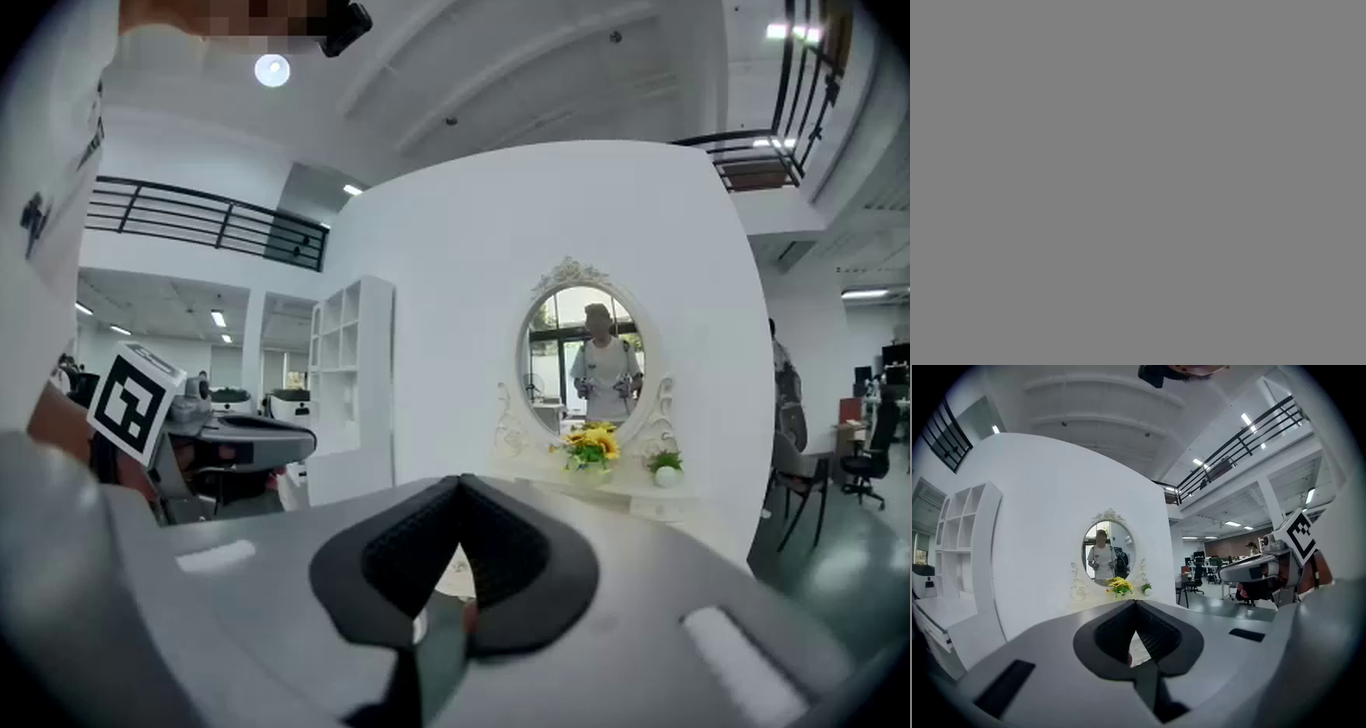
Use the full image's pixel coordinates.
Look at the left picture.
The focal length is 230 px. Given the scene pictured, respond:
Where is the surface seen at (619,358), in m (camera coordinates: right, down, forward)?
(0.556, -0.017, 0.692)

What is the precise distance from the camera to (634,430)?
2.058 ft

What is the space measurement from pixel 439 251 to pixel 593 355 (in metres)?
1.078

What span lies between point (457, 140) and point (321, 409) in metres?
5.713

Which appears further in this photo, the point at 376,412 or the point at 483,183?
the point at 376,412

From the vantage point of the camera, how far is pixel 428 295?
140.8 cm

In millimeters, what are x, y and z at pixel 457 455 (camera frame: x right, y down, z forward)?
(15, 482, 1194)

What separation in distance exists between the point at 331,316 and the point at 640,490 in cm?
222.3

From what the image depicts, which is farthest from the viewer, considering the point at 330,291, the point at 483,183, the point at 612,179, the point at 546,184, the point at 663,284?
the point at 330,291

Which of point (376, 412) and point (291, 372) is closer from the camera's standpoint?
point (376, 412)

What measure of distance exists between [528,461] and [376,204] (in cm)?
268.0

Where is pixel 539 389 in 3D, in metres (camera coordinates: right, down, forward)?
(0.328, 0.102, 0.883)

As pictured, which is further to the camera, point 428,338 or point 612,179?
point 428,338

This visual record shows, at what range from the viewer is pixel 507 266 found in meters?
1.005

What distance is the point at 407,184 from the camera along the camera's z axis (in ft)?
5.803

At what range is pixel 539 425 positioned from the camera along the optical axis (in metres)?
0.839

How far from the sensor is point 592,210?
2.457 ft

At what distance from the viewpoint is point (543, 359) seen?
0.876 m

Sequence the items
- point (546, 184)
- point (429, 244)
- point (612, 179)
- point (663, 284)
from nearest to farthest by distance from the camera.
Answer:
point (663, 284) → point (612, 179) → point (546, 184) → point (429, 244)

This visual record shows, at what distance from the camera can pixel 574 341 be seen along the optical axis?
2.616ft

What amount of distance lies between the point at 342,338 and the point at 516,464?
143.5cm

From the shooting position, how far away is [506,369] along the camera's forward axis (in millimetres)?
941

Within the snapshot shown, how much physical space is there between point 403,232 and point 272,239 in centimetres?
307.0
